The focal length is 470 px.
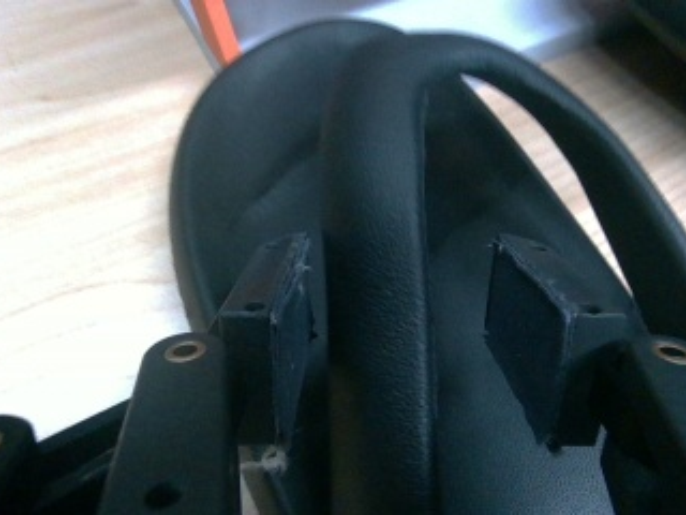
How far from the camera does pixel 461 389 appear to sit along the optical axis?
12.7cm

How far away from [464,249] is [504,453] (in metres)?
0.069

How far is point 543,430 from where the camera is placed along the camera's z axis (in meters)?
0.078

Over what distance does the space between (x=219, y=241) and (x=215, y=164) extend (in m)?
0.030

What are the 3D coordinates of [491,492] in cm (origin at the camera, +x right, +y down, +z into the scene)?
(3.5, 5.5, 10.7)

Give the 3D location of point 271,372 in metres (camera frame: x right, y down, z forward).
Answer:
(-0.011, 0.018, 0.074)

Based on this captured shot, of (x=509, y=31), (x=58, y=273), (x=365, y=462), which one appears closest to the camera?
(x=365, y=462)

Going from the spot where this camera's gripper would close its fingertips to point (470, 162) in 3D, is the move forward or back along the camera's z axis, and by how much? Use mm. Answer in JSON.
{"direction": "forward", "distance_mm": 60}

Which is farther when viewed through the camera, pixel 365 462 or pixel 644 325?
pixel 644 325

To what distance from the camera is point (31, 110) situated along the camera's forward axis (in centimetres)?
19.9

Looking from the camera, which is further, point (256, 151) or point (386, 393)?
point (256, 151)

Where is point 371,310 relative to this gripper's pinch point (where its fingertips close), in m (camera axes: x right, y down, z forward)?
(-0.009, 0.001, -0.036)

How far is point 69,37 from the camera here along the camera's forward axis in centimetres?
22.3

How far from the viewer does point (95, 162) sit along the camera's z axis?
0.185 meters

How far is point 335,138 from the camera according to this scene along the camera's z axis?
0.090 m

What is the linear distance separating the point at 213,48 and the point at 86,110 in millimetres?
60

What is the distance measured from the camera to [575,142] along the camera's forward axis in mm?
147

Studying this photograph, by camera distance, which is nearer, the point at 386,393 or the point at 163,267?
the point at 386,393

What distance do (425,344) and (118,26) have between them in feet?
0.762

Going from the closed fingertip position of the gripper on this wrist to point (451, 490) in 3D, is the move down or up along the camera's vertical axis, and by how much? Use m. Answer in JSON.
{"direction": "down", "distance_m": 0.047}

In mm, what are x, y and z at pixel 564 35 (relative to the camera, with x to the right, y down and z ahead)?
(106, -106, 217)

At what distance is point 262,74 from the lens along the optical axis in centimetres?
17.2

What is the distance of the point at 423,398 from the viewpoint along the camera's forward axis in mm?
72

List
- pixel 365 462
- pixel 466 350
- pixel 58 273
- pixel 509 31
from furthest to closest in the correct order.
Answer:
pixel 509 31 > pixel 58 273 > pixel 466 350 > pixel 365 462

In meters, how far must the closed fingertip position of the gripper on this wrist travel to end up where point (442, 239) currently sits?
0.055

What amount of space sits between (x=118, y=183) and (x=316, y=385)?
0.116 metres

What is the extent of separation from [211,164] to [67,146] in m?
0.073
